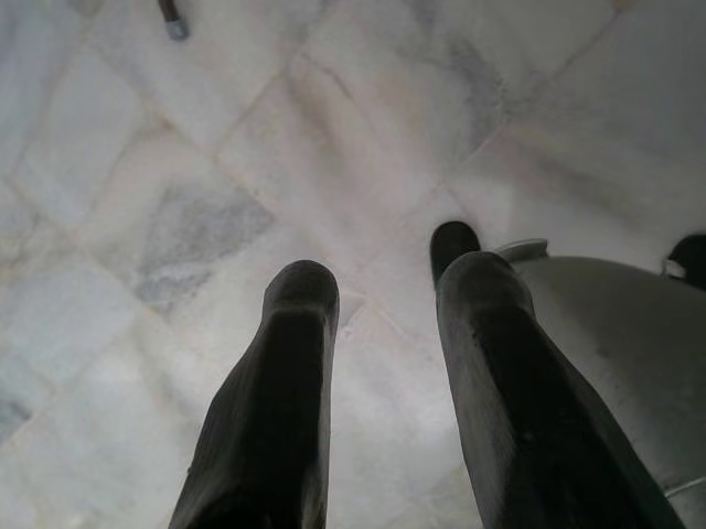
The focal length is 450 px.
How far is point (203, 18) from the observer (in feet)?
2.004

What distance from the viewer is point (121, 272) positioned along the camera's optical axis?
0.670m

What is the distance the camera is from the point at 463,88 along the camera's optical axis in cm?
59.2

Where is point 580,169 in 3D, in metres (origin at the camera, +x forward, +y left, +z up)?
(0.575, -0.287, 0.121)

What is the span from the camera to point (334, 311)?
0.326ft

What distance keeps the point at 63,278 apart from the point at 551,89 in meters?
0.747

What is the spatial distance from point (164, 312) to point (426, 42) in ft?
1.743

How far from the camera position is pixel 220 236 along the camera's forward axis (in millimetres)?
643

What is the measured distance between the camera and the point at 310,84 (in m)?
0.610

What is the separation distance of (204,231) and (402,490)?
0.473 metres

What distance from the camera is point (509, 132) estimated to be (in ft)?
1.917

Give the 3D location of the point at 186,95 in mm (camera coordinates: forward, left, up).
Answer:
(624, 236, 234)

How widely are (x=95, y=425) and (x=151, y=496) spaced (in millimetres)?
144

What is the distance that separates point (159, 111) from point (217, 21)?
0.485ft

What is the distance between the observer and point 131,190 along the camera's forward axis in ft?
2.138

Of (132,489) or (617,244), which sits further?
(132,489)

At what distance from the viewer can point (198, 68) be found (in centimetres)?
62.3

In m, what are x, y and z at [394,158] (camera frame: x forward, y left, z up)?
(0.599, -0.050, 0.140)

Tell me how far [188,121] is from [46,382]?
1.550 ft
